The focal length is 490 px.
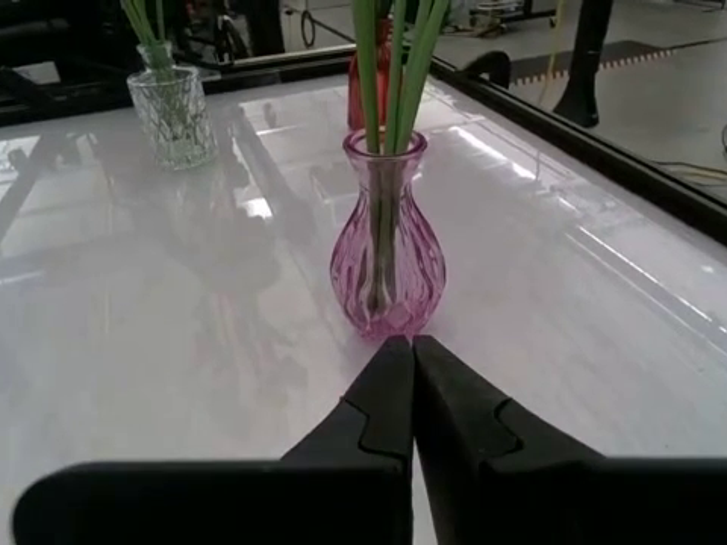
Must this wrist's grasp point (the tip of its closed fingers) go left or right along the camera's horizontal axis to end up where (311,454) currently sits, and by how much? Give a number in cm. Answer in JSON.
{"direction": "left", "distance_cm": 1.7}

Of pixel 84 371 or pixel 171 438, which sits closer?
pixel 171 438

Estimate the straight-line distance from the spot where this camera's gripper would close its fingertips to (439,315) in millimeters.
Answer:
187

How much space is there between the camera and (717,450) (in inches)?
8.31

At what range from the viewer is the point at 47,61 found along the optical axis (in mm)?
838

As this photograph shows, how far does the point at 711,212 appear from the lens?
34.4cm

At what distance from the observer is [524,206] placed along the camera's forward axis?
1.282 feet

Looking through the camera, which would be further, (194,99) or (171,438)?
(194,99)

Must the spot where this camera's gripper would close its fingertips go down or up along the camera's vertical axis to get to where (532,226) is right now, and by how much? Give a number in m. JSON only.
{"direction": "up", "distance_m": 0.054}

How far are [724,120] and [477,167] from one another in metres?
2.94

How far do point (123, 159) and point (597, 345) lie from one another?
47.2 centimetres

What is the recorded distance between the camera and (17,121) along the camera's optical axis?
0.61 m

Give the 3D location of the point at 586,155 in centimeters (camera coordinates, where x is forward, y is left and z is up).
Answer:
(44.1, -20.2, 10.6)

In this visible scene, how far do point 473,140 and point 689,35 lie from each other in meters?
4.70

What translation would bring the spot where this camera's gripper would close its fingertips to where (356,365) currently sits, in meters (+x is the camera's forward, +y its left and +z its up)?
(0.153, 0.014, -0.031)

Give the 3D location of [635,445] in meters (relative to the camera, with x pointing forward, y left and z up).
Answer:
(0.215, -0.121, -0.077)

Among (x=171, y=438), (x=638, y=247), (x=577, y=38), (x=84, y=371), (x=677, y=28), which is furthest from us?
(x=677, y=28)

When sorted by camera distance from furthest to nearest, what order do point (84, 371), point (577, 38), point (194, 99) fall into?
1. point (577, 38)
2. point (194, 99)
3. point (84, 371)

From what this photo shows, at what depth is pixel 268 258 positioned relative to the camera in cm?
34.9

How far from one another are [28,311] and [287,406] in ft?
0.64

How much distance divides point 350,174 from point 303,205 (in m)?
0.07

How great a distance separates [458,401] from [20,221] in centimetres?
45.6

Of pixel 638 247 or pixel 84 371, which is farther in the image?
pixel 638 247

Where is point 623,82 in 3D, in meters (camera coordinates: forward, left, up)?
(3.193, -1.705, 1.248)

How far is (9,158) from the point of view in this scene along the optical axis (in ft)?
1.71

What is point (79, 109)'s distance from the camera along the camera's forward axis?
624 millimetres

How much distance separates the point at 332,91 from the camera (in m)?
0.65
